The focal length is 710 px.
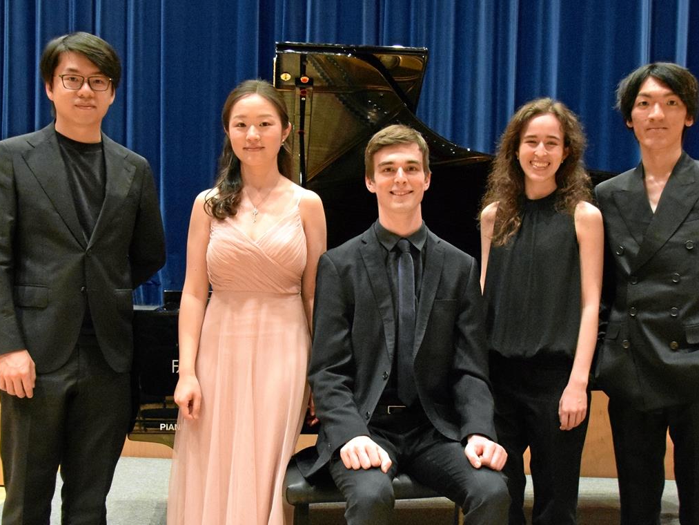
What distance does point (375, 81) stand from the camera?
297 centimetres

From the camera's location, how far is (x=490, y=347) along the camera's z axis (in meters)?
2.37

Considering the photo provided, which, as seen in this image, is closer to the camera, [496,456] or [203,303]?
[496,456]

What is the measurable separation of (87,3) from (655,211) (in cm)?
449

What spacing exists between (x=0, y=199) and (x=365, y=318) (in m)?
1.19

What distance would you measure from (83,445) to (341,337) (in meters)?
0.91

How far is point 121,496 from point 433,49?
3.50 m

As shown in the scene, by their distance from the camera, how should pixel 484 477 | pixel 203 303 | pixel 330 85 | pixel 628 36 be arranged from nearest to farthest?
pixel 484 477 < pixel 203 303 < pixel 330 85 < pixel 628 36

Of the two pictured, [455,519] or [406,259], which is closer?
[406,259]

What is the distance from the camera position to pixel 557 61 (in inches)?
198

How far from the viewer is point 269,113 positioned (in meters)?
2.32

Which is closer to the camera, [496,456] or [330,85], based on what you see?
[496,456]

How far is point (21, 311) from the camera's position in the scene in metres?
2.25

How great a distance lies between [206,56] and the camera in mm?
5130

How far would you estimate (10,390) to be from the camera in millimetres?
2194

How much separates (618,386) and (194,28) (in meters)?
4.03

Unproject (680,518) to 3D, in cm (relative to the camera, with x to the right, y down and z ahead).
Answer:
(112, 86, 237)

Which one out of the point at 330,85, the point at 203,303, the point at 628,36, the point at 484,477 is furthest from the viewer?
the point at 628,36

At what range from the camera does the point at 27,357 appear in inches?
86.3

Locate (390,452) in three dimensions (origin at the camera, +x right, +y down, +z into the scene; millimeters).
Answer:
(124, 577, 2156)

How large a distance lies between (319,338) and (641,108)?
1.32 meters

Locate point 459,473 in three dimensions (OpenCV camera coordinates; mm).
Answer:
(317, 605, 2035)

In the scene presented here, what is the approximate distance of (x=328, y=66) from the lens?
2858mm
